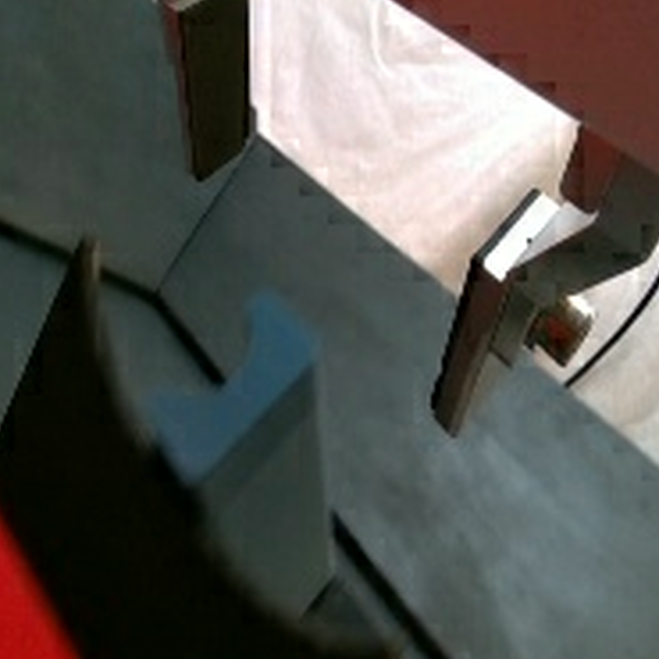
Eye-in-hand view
When the spot at (83,610) and the spot at (642,397) are compared by camera distance, the farther is the spot at (642,397).
The spot at (386,379) and the spot at (69,639) differ in depth, and the closer of them is the spot at (69,639).
The spot at (414,439) appears at a camera distance of 0.386 m.
The camera sees the spot at (176,439) at a depth of 0.121 m.
Judging by eye, the spot at (219,30) is 0.143 m from the camera.
